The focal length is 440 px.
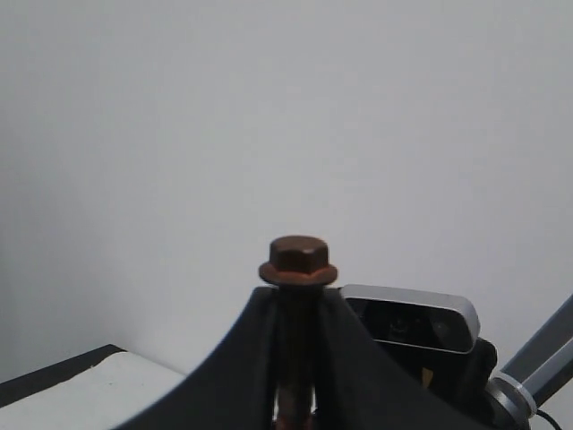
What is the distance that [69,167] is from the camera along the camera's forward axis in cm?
83.0

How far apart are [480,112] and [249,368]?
57.9 centimetres

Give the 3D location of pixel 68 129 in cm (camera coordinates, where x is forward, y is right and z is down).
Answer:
(82.1, -40.3, -12.2)

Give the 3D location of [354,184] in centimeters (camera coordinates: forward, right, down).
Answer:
(64.7, 9.8, -1.6)

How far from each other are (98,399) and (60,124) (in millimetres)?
484

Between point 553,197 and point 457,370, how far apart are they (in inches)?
16.61

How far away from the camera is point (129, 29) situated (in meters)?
0.75

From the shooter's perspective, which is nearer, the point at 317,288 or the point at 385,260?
the point at 317,288

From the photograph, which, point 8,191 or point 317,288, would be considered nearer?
point 317,288

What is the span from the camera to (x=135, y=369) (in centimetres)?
81.4

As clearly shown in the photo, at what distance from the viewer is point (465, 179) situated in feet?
1.95

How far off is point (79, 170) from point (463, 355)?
77.3 centimetres

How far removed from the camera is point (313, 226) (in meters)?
0.68

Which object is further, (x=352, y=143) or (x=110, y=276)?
(x=110, y=276)

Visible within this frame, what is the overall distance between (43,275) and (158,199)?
319 millimetres

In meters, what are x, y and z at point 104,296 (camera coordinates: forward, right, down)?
(0.838, -0.345, 0.189)

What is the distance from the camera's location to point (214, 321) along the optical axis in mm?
760

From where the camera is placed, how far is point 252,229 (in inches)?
28.17

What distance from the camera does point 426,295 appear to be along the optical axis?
0.780ft

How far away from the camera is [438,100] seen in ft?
1.95

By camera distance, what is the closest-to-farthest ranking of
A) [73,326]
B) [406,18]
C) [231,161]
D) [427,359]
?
1. [427,359]
2. [406,18]
3. [231,161]
4. [73,326]

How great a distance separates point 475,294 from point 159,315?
20.83 inches

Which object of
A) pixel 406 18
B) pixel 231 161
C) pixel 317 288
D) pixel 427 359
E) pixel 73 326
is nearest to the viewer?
pixel 317 288
